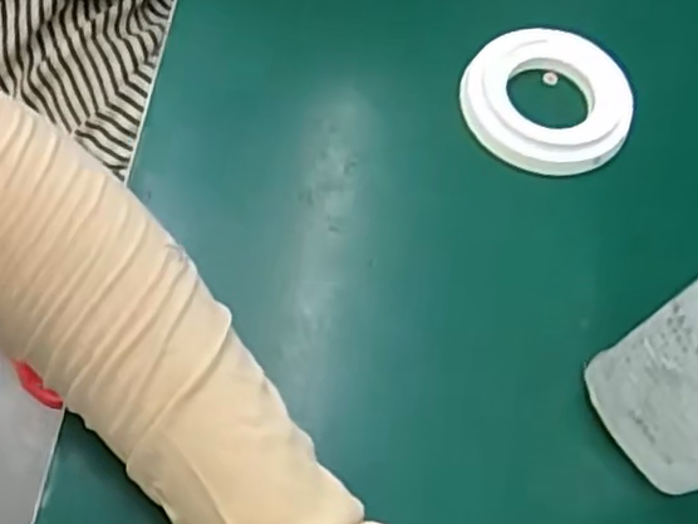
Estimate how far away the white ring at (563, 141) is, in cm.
36.9
